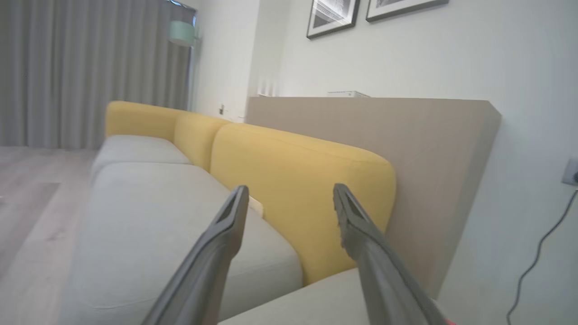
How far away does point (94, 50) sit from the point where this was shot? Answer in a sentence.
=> That's 8.2 ft.
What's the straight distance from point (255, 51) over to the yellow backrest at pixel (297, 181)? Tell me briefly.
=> Approximately 4.5 ft.
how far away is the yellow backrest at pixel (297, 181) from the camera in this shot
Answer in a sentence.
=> The camera is 2.5 ft from the yellow backrest at pixel (297, 181).
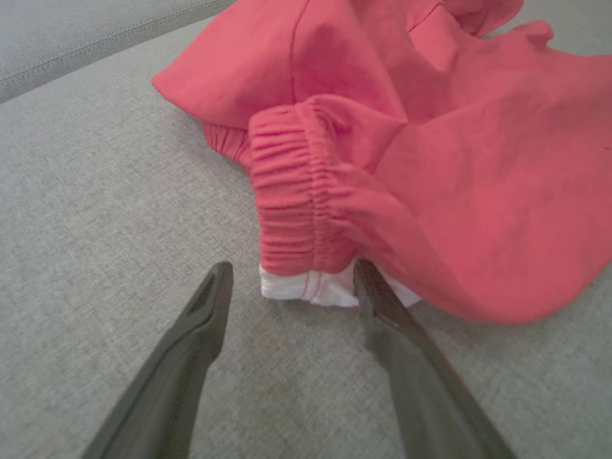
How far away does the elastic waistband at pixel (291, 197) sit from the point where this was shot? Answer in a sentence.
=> That's 0.3 ft.
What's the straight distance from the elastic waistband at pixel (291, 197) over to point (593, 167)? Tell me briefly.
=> Approximately 0.5 ft.
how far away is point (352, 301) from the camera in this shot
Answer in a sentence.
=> The camera is 0.3 ft from point (352, 301).
